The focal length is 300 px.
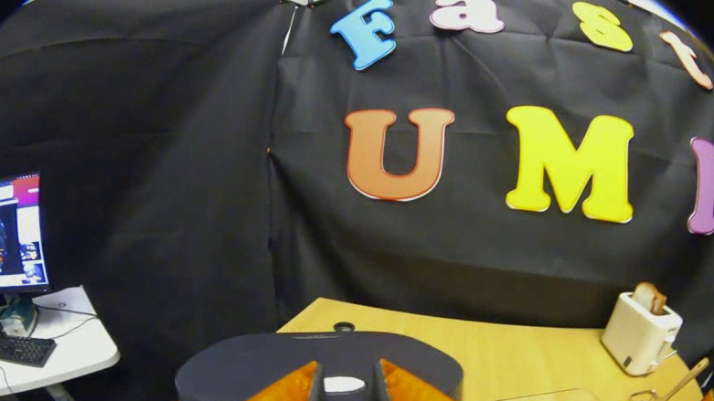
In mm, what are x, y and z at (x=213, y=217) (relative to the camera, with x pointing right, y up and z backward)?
(-450, -49, -832)

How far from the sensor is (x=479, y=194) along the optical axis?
649mm

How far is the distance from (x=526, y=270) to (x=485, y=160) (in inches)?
12.36

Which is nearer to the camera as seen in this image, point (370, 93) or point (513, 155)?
point (513, 155)

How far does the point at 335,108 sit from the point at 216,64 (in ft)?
1.457

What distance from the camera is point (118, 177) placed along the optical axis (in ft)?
2.057

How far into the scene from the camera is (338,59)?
33.73 inches

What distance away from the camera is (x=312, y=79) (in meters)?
0.899

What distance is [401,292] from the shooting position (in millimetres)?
749

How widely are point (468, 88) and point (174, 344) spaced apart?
125.4 cm

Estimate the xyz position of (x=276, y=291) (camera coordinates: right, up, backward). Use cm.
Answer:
(-29.0, -36.4, -95.6)

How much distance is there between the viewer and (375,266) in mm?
777

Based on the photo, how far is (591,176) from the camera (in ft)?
1.637

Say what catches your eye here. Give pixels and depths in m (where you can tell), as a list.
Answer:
- light wooden desk (500, 351): 0.493 m
- flat lid (244, 369)

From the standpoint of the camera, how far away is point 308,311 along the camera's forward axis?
0.748 m

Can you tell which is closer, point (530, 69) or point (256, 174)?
point (530, 69)

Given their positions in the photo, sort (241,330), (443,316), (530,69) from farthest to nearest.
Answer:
(241,330)
(443,316)
(530,69)

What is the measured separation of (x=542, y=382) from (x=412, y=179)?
0.609 m
